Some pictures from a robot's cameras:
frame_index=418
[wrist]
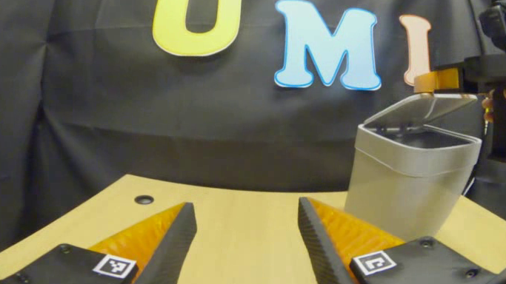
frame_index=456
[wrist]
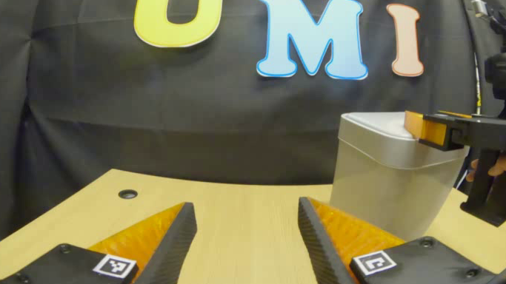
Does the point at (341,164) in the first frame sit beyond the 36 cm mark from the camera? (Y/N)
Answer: Y
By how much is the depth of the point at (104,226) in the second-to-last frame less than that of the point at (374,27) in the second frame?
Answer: 23 cm
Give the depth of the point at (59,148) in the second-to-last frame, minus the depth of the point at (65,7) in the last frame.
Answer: 20 cm
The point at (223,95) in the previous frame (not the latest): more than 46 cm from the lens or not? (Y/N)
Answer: Y
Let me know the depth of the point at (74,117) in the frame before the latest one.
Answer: 72 cm
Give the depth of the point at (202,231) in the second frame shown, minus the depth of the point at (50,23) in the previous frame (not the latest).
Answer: -9 cm
